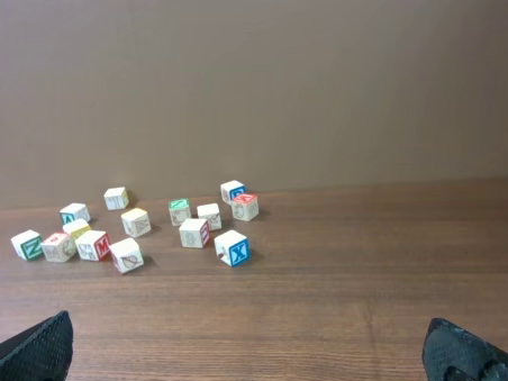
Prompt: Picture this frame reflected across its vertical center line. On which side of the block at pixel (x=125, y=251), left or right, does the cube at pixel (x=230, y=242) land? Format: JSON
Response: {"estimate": "left"}

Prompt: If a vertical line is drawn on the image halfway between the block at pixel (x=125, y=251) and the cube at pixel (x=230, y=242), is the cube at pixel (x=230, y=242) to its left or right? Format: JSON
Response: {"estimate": "right"}

